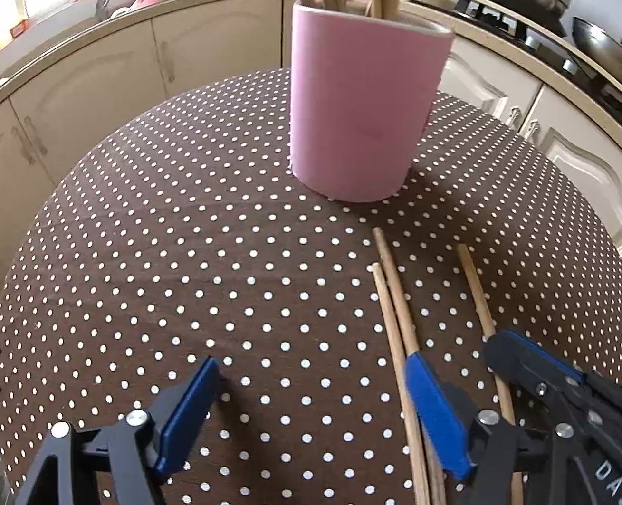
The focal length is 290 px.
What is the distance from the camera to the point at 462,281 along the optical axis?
0.491 ft

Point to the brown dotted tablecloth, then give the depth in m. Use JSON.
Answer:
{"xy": [165, 272], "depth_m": 0.142}

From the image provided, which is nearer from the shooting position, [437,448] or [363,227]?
[437,448]

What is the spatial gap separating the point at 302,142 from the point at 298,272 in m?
0.07

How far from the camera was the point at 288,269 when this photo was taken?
0.15 meters

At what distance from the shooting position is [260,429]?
4.07 inches

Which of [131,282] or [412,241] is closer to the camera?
[131,282]

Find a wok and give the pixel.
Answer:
(613,59)

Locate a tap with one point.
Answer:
(99, 6)

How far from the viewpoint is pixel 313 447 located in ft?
0.33

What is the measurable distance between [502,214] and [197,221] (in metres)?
0.21

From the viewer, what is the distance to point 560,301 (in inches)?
5.73

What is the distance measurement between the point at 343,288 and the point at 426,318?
0.04 m

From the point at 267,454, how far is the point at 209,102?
0.953ft

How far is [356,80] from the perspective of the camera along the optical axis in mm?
113

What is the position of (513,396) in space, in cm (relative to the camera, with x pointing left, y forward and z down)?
(-10.7, 11.1, 7.2)

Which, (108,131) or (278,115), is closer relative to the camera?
(278,115)

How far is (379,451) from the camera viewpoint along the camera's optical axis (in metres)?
0.10

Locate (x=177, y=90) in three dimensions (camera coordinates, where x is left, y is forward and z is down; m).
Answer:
(0.407, 0.732, -0.511)

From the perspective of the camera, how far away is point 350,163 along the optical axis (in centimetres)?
15.4

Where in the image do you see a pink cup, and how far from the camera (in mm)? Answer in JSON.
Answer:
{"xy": [360, 115], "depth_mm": 129}
